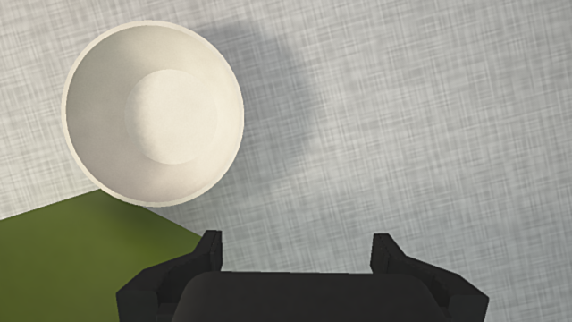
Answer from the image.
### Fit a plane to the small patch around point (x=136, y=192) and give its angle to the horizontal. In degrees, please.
approx. 66 degrees

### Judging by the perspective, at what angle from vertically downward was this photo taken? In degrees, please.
approx. 6 degrees

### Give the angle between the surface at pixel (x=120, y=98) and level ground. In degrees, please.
approx. 49 degrees

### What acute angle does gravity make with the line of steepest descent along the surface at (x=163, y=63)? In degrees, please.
approx. 40 degrees

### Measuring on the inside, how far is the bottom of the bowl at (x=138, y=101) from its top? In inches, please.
approx. 1.2 inches

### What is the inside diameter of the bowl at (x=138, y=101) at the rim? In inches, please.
approx. 4.1 inches

